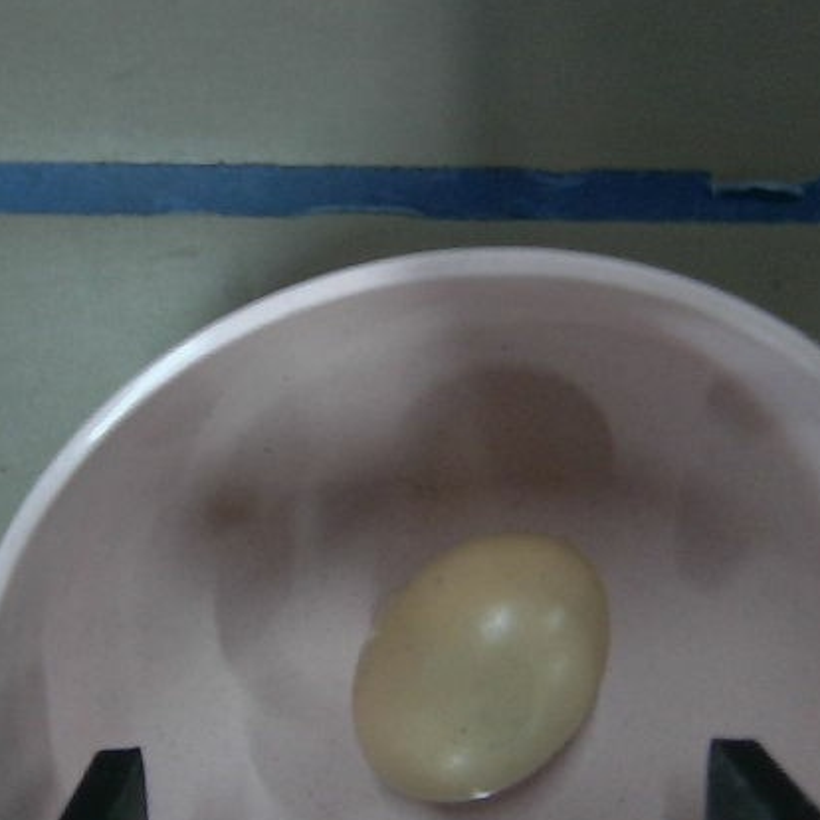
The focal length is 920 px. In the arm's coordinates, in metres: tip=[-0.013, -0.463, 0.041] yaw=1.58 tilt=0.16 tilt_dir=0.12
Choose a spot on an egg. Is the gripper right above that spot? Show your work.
Egg: at (482, 666)
Spot straight below the gripper: (414, 743)
Offset right in the picture ≈ 0.012 m
Offset up in the picture ≈ 0.015 m
Picture right, in the arm's axes = (cos(yaw), sin(yaw)) = (cos(1.58), sin(1.58)) = (-0.009, 1.000)
Picture up, in the arm's axes = (-sin(yaw), cos(yaw)) = (-1.000, -0.009)
Move = offset right × picture right + offset up × picture up = 0.012 × (-0.009, 1.000) + 0.015 × (-1.000, -0.009) = (-0.015, 0.012) m
Goal = tip + move = (-0.013, -0.463) + (-0.015, 0.012) = (-0.028, -0.451) m
Length of the move = √((-0.015)² + 0.012²) = 0.019 m
Lined up (within 0.02 m)? 0.019 < 0.02, so yes
